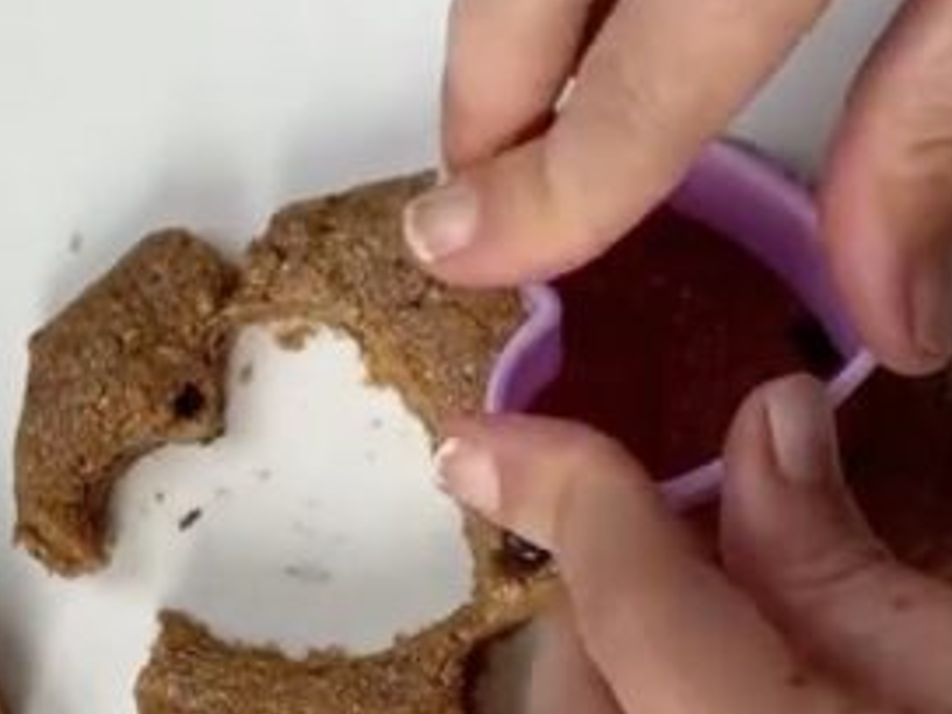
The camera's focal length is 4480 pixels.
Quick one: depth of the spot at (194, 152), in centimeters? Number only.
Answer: 56.9
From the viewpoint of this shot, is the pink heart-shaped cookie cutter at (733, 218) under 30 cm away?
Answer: nope
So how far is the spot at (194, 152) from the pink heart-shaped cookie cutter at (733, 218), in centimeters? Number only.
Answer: 7.1
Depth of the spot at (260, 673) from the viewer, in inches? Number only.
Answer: 22.1
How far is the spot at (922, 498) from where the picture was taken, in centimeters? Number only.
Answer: 54.9
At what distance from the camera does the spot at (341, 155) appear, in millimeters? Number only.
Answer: 569
